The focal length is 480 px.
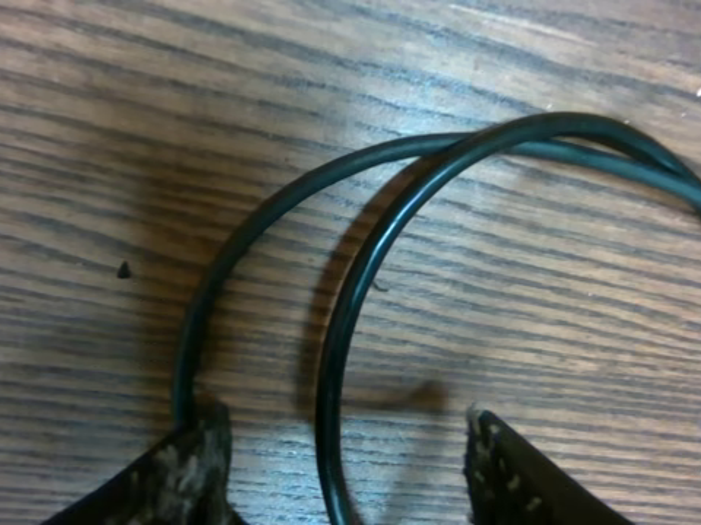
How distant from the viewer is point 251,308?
9.8 centimetres

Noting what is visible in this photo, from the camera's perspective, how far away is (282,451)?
10.3 centimetres

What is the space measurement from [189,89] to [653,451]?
0.137 metres

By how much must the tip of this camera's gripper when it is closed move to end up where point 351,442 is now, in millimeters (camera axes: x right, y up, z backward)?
(0, -6, -10)

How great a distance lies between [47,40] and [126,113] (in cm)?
1.8

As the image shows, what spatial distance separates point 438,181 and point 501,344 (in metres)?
0.040

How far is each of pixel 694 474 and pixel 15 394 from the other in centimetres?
16.0

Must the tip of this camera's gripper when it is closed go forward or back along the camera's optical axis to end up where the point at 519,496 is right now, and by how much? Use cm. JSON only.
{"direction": "back", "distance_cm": 2.6}

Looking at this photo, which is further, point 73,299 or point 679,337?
point 679,337

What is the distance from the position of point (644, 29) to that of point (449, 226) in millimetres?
60

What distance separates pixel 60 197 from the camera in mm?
89

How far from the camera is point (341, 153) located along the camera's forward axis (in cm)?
9.5

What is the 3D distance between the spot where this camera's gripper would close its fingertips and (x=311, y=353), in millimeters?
18

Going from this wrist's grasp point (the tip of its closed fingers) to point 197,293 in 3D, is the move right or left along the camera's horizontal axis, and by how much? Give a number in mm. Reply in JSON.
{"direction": "left", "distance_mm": 31}

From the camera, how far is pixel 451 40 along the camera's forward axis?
0.095 m

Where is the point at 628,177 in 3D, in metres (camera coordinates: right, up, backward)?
(0.061, 0.019, -0.103)

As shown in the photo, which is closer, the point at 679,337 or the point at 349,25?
the point at 349,25

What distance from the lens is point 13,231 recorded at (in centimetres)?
8.9

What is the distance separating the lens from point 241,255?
0.095 metres

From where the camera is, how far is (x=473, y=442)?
3.65 inches

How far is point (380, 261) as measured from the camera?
0.097m

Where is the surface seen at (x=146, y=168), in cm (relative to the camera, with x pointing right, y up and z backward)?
(-3.9, 1.8, -9.1)

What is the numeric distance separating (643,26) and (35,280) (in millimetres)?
135

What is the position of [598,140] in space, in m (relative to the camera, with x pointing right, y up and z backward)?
(0.053, 0.026, -0.101)
